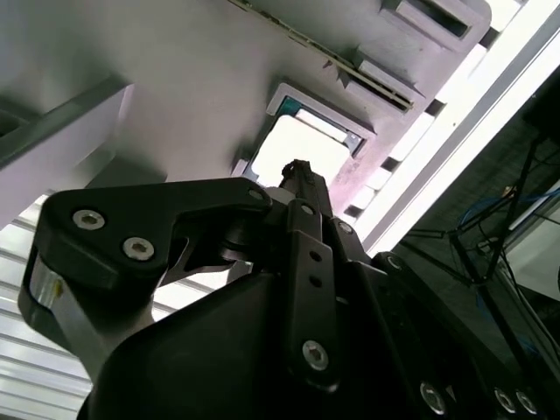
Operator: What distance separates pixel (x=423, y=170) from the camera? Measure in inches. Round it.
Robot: About 8 in.
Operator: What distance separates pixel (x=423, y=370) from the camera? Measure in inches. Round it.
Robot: About 3 in.
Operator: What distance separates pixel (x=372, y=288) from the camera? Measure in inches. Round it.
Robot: About 4 in.
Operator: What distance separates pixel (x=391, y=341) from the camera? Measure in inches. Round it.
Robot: About 3 in.
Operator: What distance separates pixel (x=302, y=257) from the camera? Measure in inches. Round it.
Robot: About 4 in.
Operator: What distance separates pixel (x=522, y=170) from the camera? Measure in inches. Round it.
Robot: About 40 in.
